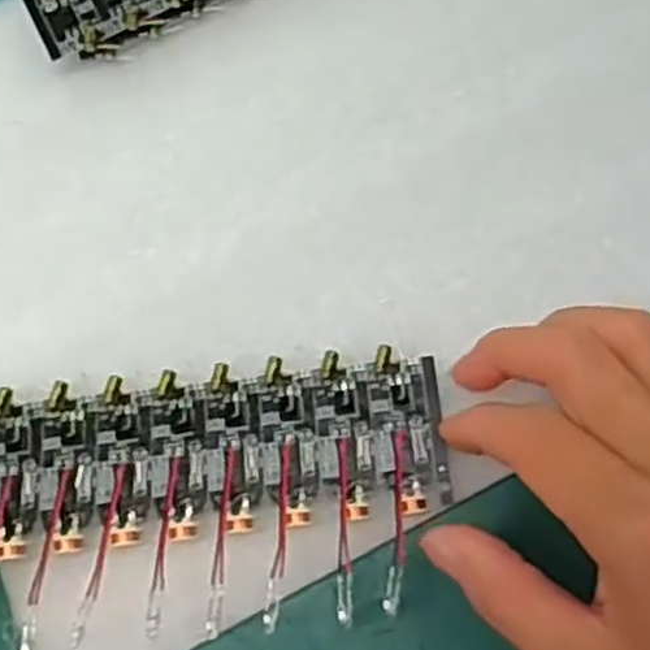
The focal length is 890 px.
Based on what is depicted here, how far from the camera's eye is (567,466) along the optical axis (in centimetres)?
20.9

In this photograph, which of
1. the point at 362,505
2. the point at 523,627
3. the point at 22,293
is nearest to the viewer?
the point at 523,627

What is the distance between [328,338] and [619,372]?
8.6cm

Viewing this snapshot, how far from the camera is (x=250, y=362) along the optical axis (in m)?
0.265

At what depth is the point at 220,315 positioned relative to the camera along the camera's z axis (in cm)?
27.2

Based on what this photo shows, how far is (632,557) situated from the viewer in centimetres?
19.3

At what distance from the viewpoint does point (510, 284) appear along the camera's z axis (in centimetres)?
26.6

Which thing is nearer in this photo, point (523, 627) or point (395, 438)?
point (523, 627)

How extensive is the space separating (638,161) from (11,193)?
199 millimetres

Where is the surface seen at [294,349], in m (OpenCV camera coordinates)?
(-0.009, 0.006, 0.264)

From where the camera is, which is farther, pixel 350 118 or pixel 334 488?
pixel 350 118

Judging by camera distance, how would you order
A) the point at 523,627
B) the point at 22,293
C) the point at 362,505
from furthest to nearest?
the point at 22,293
the point at 362,505
the point at 523,627

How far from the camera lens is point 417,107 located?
28.0cm

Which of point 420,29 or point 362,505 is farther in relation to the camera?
point 420,29

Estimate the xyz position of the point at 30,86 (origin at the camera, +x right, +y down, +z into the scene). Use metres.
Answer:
(-0.097, -0.079, 0.294)

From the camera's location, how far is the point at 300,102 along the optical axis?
28.5 centimetres

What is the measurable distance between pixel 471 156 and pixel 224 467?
0.391 feet

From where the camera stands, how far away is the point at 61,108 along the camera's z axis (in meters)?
0.291

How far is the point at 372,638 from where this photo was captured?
260mm

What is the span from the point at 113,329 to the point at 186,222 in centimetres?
3.9

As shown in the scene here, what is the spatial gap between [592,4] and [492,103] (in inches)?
2.00

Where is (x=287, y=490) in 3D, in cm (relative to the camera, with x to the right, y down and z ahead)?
(-1.0, 4.5, 25.3)
